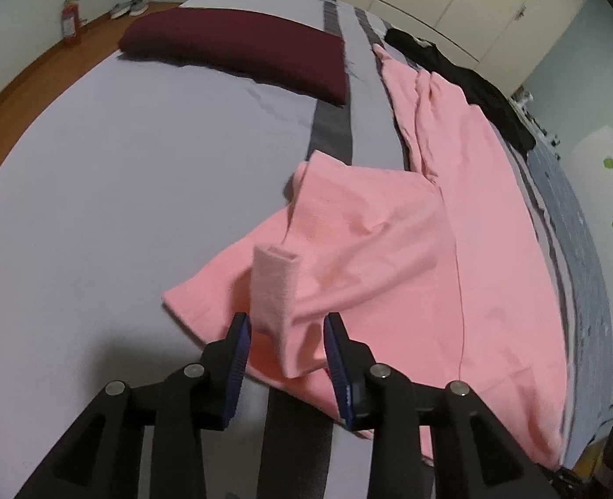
**Tell me the distance from the viewpoint to pixel (251, 105).**
Pixel (251, 105) sits about 0.226 meters away.

**What's the as-the-crow-flies distance from the folded maroon garment at (242, 48) to the pink sweatshirt at (382, 246)?**
Straight line: 0.253 meters.

**Estimate depth: the pink sweatshirt at (382, 246).**
Approximately 0.174 meters.

**how far the grey bed at (119, 179) from the black garment at (470, 78)**
Around 0.811 meters.

**If I'm looking through this camera, how far away is pixel (79, 133)?**
It's roughly 0.154 meters from the lens.

**From the camera, how far is the black garment at (470, 78)?**
0.524 meters from the camera.

**Which is farther away in this picture, the folded maroon garment at (242, 48) or the grey bed at (119, 179)?**
The folded maroon garment lies farther out.

**If I'm looking through this camera, how far away is pixel (302, 264)?**
It's 0.164 meters away.

